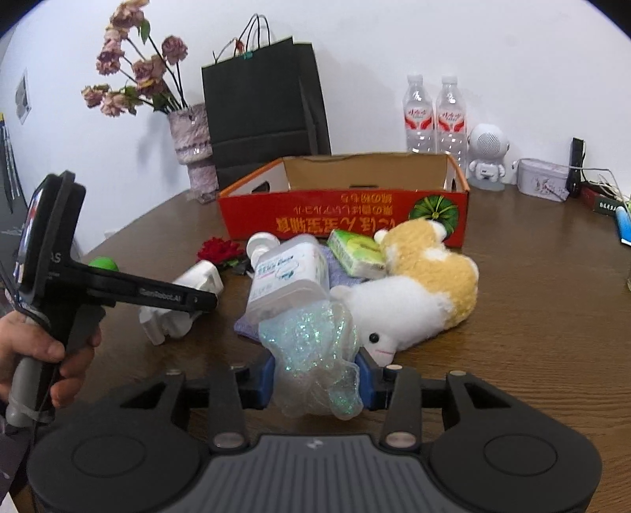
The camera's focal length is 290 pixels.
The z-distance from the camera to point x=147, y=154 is 840mm.
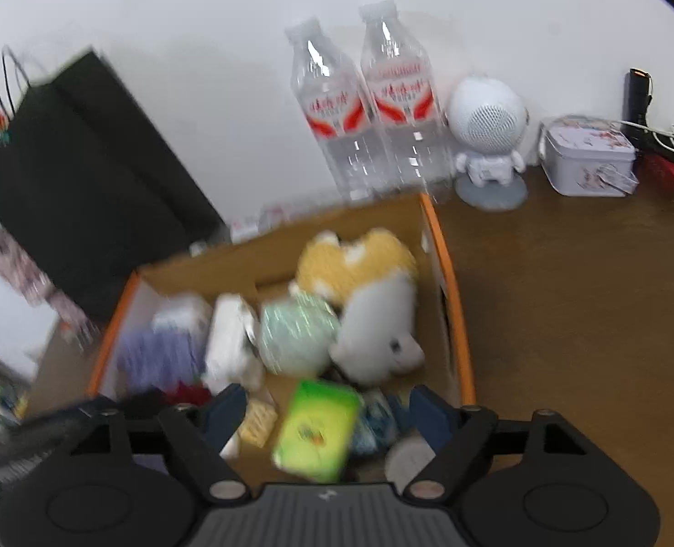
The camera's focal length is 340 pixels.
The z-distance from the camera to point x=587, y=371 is 197mm.
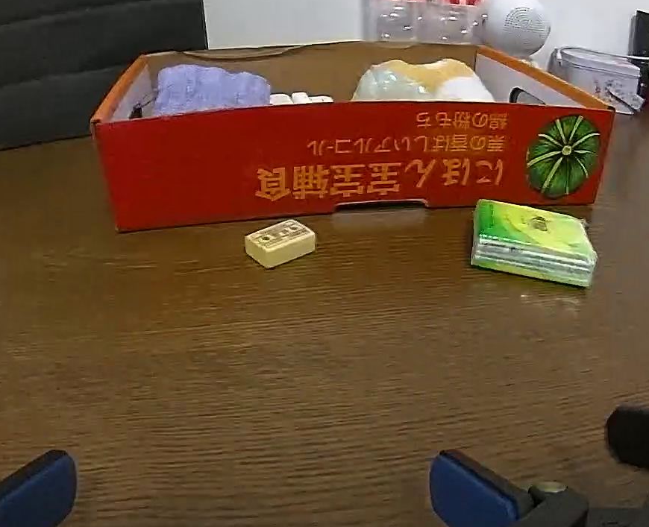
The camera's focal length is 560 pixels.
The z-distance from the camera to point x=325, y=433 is 192mm.
